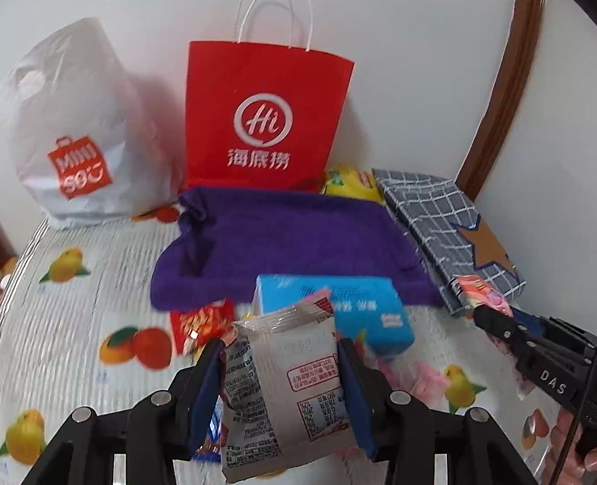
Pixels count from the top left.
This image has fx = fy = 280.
Compared with the spot at (216, 375), the spot at (380, 471) is farther from the lens by 9.0 cm.
The spot at (471, 267) lies at a distance from the spot at (212, 71) of about 52.4 cm.
Between the spot at (216, 375) and the spot at (163, 298), the distance is 21.5 cm.
The spot at (163, 298) lies at roughly 27.4 cm from the camera.
